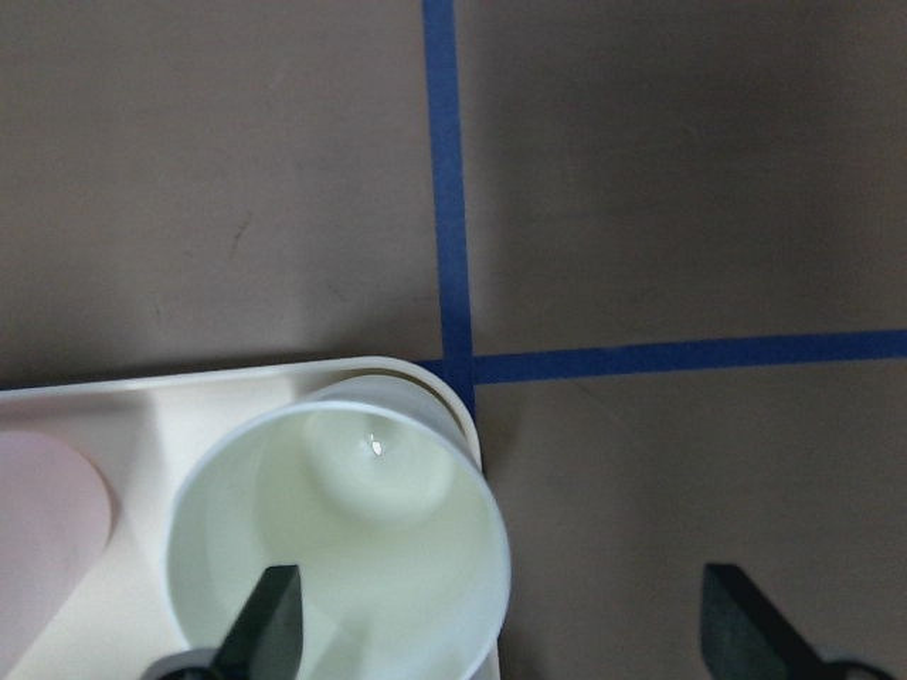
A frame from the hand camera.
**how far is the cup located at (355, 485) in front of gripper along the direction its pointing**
2.7 in or so.

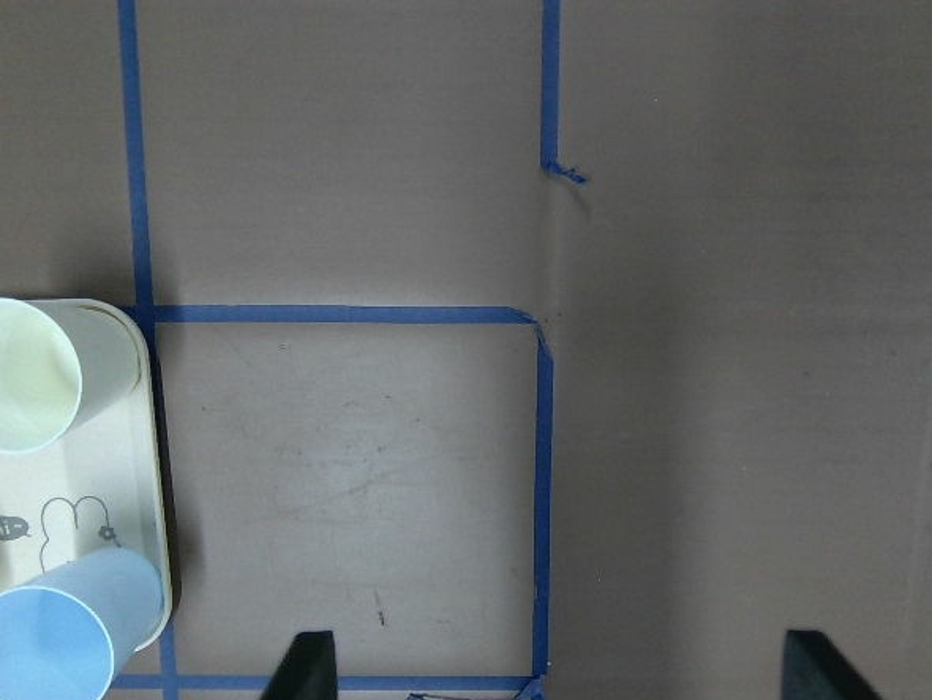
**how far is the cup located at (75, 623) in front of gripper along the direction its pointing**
10.8 in or so.

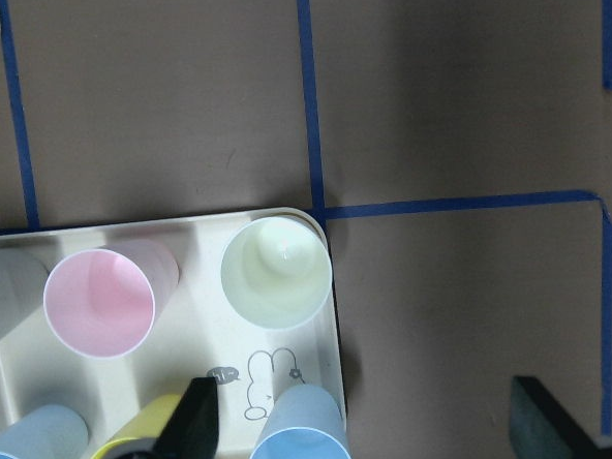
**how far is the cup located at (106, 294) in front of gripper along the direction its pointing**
8.4 in or so.

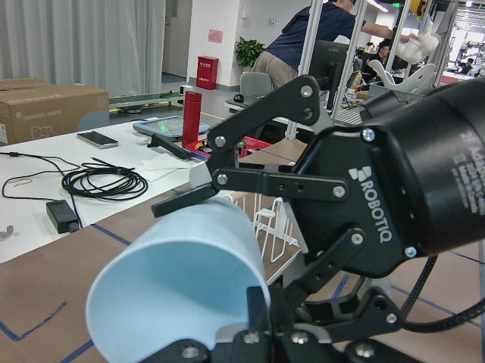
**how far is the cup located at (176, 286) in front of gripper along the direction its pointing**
1.3 in or so.

